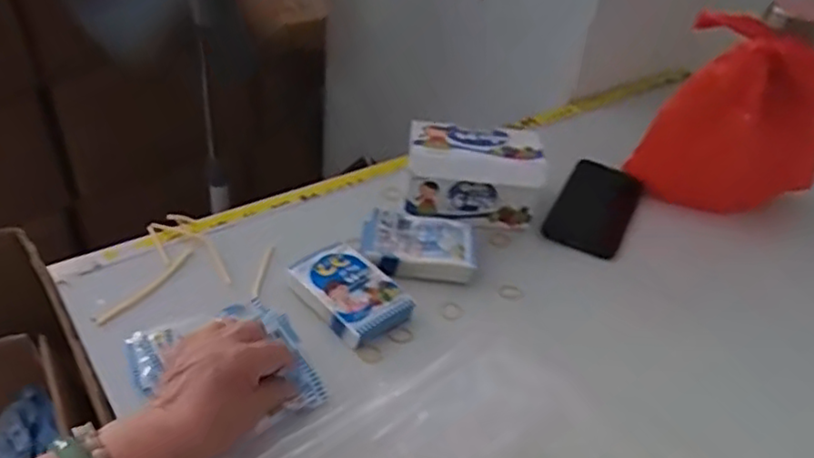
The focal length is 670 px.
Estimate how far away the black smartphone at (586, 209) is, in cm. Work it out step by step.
Edges: (610, 167), (573, 250)
Physical size parallel to the image plane: about 9.9 cm
Apparent size = sqrt((610 - 573)^2 + (250 - 167)^2) = 91 px
Distance from the camera = focal length * physical size / apparent size = 670 * 9.9 / 91 = 72.9 cm
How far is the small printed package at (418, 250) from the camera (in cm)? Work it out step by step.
Edges: (360, 237), (476, 257)
Physical size parallel to the image plane: about 11.5 cm
Apparent size = sqrt((476 - 360)^2 + (257 - 237)^2) = 118 px
Distance from the camera = focal length * physical size / apparent size = 670 * 11.5 / 118 = 65.3 cm
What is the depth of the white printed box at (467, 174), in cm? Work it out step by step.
Edges: (408, 173), (547, 173)
Physical size parallel to the image plane: about 14.5 cm
Apparent size = 547 - 408 = 139 px
Distance from the camera = focal length * physical size / apparent size = 670 * 14.5 / 139 = 69.9 cm
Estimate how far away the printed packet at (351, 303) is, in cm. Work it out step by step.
Edges: (312, 255), (390, 332)
Physical size parallel to the image plane: about 9.9 cm
Apparent size = sqrt((390 - 312)^2 + (332 - 255)^2) = 110 px
Distance from the camera = focal length * physical size / apparent size = 670 * 9.9 / 110 = 60.3 cm
